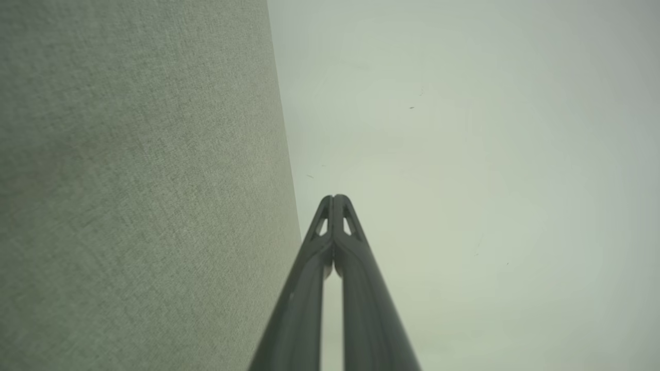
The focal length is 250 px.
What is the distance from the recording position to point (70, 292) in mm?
111

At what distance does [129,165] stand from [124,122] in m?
0.024

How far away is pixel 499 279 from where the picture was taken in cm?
64.5

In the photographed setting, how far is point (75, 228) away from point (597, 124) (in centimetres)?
73.7

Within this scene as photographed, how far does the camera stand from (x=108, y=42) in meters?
0.123

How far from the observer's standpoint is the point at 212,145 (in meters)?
0.214

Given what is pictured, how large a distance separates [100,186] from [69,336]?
2.91 inches

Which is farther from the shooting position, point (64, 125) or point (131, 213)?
point (131, 213)

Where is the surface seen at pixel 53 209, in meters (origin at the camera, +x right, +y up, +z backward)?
(-0.123, -0.006, -0.104)

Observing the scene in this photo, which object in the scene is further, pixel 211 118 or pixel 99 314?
pixel 211 118

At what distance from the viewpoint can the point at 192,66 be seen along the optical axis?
18.9 centimetres

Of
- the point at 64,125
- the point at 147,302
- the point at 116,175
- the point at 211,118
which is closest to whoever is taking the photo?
the point at 64,125

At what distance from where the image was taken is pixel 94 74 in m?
0.118

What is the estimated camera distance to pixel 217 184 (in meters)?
0.223

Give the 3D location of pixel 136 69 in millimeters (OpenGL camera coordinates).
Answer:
(-114, 75, -141)

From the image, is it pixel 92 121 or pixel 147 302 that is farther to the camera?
pixel 147 302

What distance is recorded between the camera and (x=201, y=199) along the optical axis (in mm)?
201

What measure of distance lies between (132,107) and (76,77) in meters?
0.030

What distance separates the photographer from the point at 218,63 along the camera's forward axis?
0.729ft

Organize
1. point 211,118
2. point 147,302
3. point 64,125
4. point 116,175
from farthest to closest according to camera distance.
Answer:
point 211,118 > point 147,302 > point 116,175 > point 64,125

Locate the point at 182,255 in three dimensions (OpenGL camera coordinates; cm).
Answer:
(-10.9, -4.4, -18.1)

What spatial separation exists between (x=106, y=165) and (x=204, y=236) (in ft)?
0.307

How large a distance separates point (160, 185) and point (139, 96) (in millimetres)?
55
